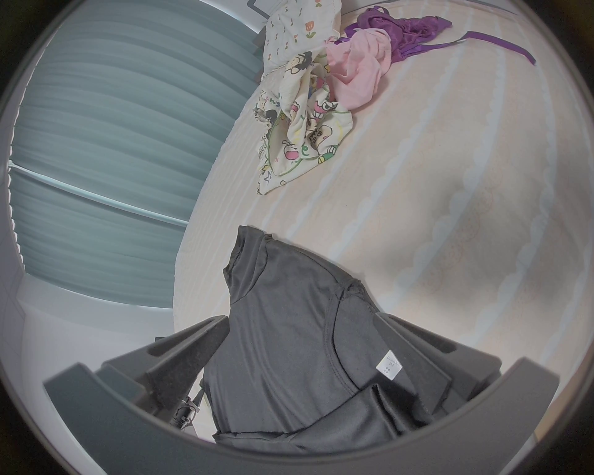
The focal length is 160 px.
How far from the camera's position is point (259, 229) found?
0.983 feet

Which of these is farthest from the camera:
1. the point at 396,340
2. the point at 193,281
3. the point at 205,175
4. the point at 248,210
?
the point at 205,175

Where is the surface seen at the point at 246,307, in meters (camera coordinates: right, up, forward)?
(-0.091, -0.127, 0.270)

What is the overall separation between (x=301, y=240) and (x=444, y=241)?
0.17 m

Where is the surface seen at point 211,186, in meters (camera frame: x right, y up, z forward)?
(-0.460, 0.273, 0.779)

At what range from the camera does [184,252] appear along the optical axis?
945 mm

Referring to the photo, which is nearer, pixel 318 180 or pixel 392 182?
pixel 392 182

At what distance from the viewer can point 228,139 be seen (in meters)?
0.84

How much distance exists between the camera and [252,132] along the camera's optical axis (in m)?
0.52

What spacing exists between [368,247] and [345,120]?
0.18 meters

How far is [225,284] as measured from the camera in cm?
36.7

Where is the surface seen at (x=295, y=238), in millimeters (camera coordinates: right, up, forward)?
(-1, -2, 231)

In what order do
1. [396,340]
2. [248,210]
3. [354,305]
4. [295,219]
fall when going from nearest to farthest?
[396,340]
[354,305]
[295,219]
[248,210]

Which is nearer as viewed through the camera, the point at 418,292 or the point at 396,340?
the point at 396,340

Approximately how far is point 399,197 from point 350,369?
0.602 feet

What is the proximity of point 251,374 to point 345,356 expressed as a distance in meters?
0.19

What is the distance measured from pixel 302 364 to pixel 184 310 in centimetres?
79.5

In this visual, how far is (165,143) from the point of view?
0.93 meters

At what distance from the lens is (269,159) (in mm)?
254

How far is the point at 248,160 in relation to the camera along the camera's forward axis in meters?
0.45

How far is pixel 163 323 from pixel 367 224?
9.194 feet

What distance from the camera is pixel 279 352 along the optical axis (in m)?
0.20

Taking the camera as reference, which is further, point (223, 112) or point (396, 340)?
point (223, 112)
